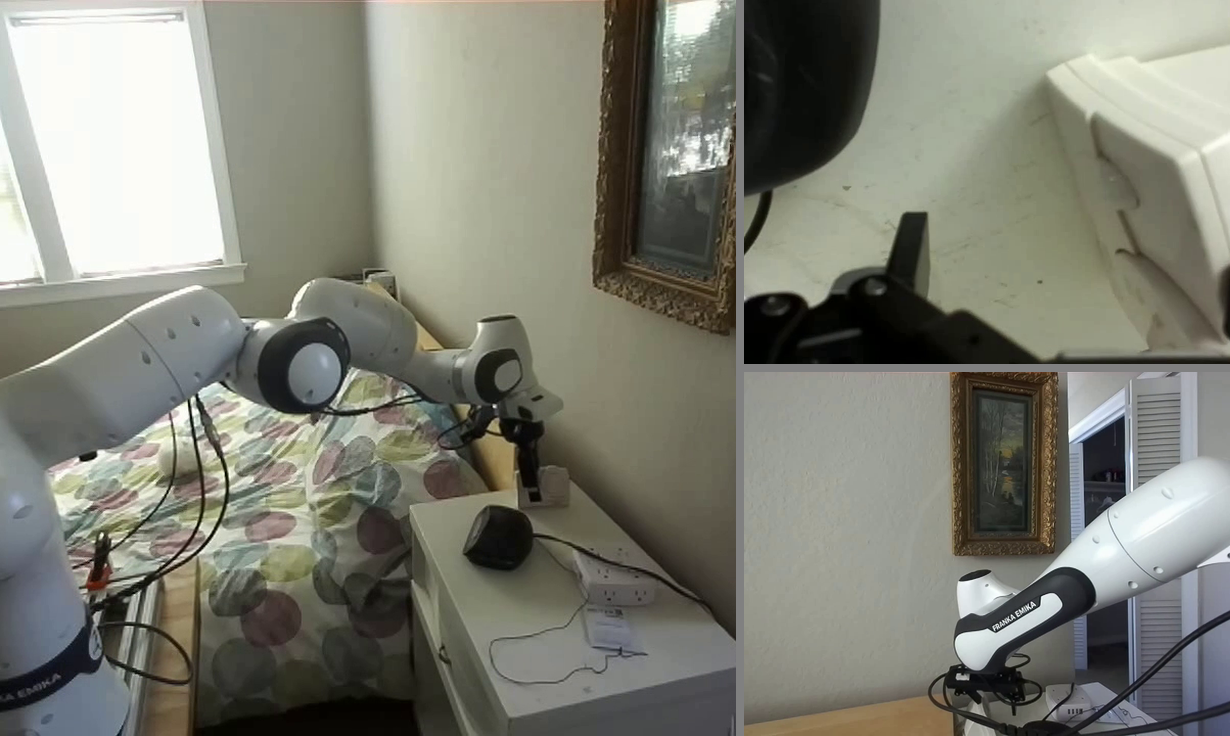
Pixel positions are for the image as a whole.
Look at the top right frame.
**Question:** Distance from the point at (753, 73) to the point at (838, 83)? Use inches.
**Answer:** Roughly 0.8 in.

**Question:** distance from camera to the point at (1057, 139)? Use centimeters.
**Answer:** It's roughly 19.7 cm from the lens.

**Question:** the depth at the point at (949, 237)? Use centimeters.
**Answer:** I'd estimate 22.6 cm.

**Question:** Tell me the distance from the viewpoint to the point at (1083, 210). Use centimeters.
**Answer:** The depth is 21.7 cm.

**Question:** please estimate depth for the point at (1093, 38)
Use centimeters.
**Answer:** The depth is 17.4 cm.

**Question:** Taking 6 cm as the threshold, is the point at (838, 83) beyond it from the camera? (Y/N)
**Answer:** Y

